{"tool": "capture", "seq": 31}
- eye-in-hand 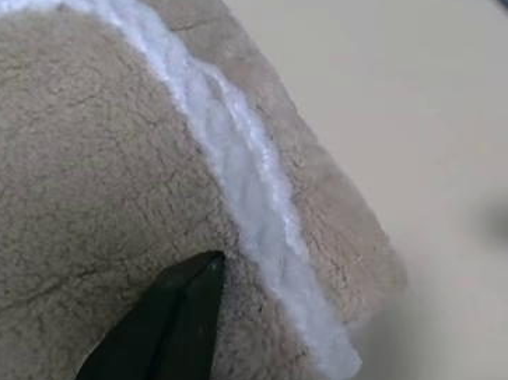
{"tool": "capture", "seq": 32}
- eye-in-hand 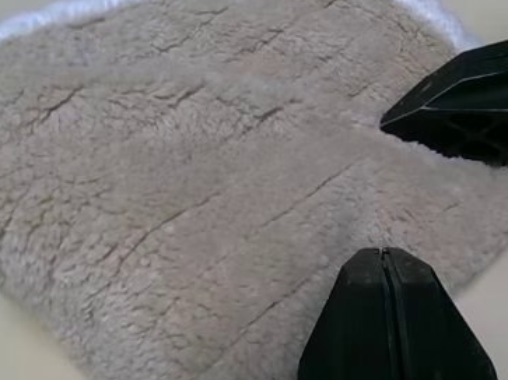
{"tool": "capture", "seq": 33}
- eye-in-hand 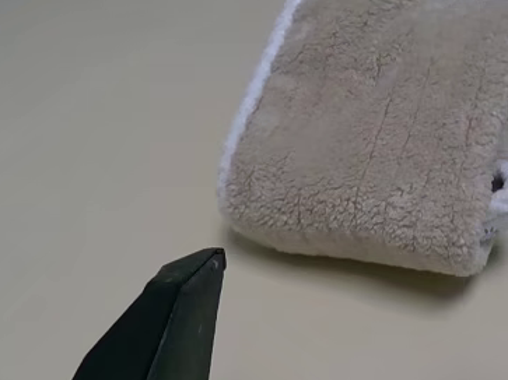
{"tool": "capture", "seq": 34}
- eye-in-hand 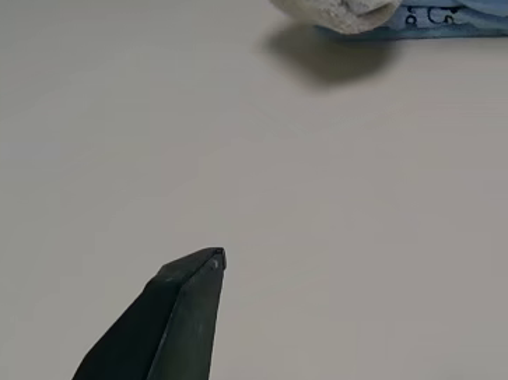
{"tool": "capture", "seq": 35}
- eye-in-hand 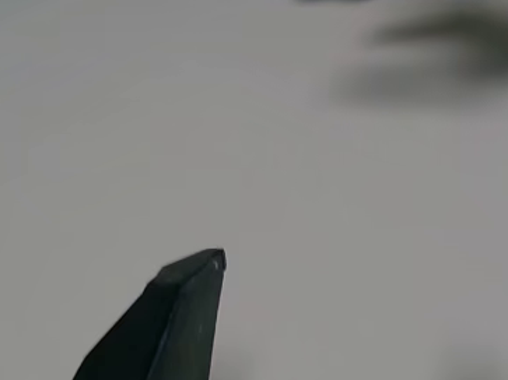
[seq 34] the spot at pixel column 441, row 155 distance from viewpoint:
30.6cm
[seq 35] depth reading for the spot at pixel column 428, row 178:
25.5cm
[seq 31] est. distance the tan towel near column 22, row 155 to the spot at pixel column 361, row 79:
13.1cm
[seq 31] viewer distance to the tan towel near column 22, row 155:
14.3cm
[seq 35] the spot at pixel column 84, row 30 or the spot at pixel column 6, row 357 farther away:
the spot at pixel column 84, row 30
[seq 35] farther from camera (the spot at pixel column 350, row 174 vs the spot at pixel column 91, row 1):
the spot at pixel column 91, row 1
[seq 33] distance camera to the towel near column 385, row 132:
21.7cm
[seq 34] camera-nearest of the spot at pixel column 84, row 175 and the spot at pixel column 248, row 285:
the spot at pixel column 248, row 285
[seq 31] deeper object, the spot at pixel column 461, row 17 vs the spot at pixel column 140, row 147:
the spot at pixel column 461, row 17
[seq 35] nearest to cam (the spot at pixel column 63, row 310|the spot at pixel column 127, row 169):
the spot at pixel column 63, row 310
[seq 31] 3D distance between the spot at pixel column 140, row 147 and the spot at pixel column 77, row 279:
3.7cm
